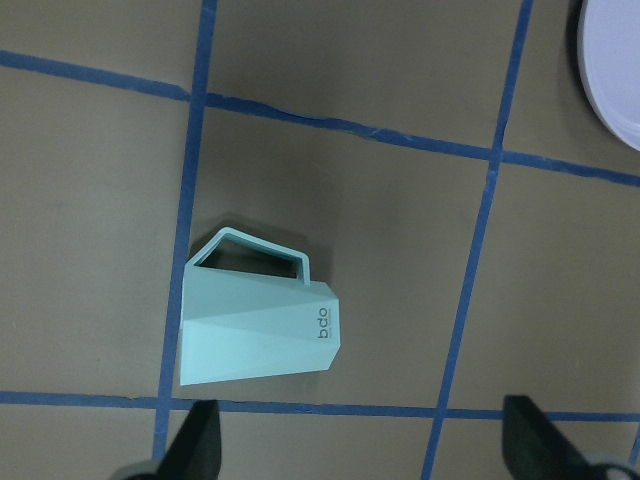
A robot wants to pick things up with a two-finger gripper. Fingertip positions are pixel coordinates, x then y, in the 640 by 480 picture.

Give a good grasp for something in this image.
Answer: [[252, 261], [267, 380]]

